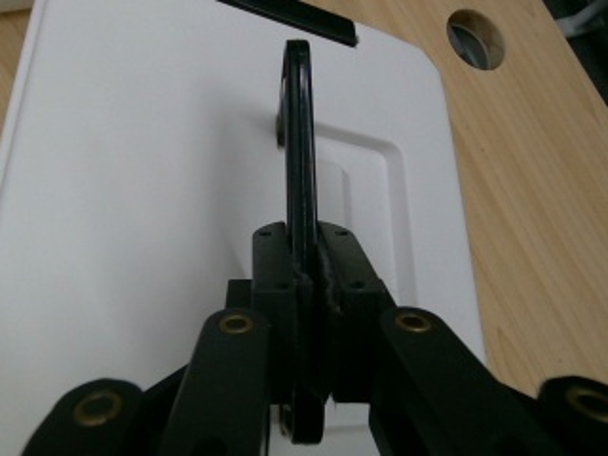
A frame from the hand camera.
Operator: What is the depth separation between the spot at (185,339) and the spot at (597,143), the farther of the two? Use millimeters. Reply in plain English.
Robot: Measured from the camera, the spot at (597,143) sits behind the spot at (185,339) by 172 millimeters.
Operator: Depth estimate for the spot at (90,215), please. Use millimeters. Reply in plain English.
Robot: From the viewpoint of this photo, the spot at (90,215) is 144 millimeters away.
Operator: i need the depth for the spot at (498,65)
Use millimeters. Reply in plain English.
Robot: Measured from the camera, the spot at (498,65) is 302 millimeters away.
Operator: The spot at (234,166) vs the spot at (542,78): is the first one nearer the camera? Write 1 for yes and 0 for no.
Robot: 1
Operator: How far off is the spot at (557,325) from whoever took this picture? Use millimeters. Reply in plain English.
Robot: In camera coordinates, the spot at (557,325) has a depth of 264 millimeters.
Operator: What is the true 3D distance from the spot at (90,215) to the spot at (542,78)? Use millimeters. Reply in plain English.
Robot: The spot at (542,78) lies at a distance from the spot at (90,215) of about 320 millimeters.
